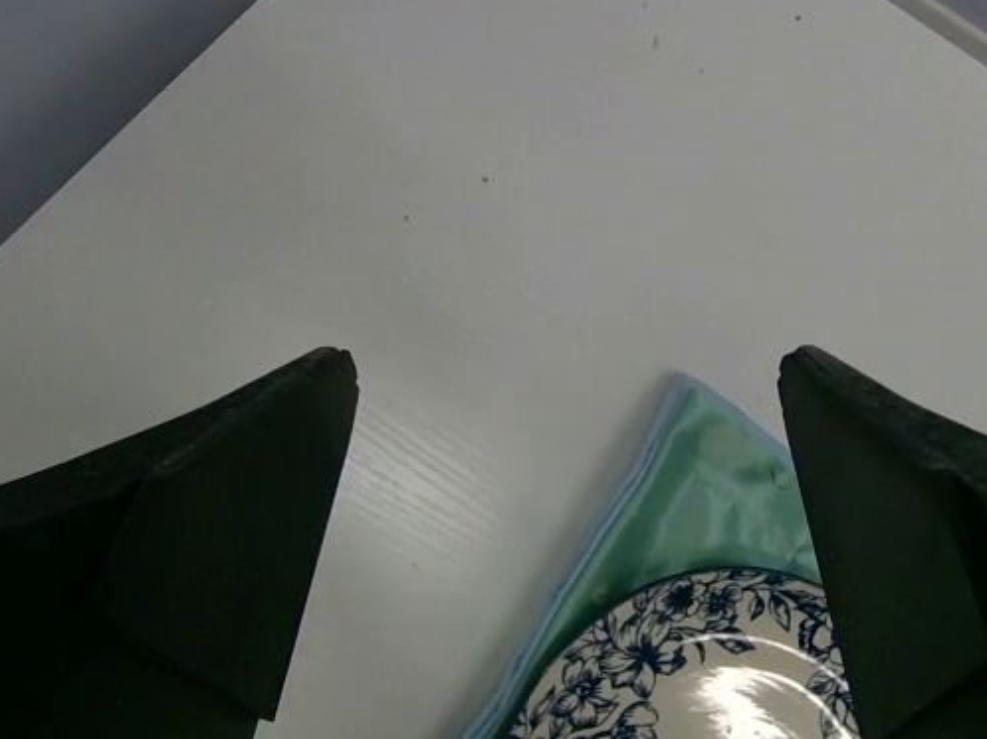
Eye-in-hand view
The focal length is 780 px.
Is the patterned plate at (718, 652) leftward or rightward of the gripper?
right

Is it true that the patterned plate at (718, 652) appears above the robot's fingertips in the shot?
no

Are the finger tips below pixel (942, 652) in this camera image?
no

